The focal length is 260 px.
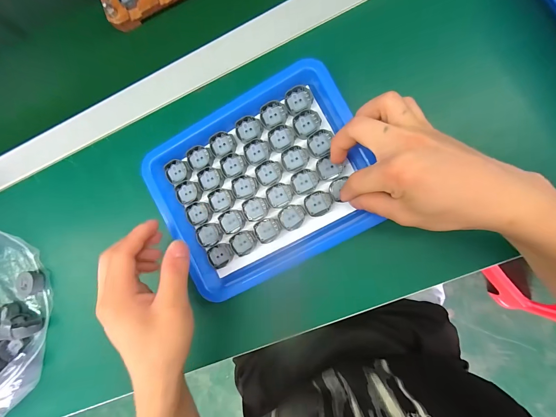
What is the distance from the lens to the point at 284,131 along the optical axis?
0.28 metres

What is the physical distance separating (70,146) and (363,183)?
1.156 ft

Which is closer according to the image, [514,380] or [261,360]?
[261,360]

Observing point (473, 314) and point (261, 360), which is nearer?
point (261, 360)

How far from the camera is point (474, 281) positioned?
0.92 m

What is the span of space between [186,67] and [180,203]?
0.509 feet

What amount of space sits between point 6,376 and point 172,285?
0.26m

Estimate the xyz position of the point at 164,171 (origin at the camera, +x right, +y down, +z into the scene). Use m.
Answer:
(-0.125, -0.041, 0.292)

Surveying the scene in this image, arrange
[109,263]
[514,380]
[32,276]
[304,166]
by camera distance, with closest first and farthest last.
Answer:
[109,263] < [304,166] < [32,276] < [514,380]

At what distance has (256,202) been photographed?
0.28 m

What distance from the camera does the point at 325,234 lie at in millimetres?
277

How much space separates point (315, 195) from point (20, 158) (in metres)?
0.38

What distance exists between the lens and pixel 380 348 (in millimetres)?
357

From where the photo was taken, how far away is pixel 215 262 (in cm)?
28.8

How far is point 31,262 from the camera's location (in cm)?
33.5

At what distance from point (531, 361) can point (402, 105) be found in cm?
119.1

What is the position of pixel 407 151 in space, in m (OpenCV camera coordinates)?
(0.090, -0.039, 0.183)

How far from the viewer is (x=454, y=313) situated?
2.991 ft

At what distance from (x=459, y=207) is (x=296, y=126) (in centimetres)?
16.5

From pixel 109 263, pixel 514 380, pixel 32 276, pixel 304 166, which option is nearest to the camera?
pixel 109 263

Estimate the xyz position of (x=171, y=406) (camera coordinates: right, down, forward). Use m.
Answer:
(-0.089, 0.165, 0.221)

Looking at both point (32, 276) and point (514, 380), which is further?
point (514, 380)

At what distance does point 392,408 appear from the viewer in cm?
23.9
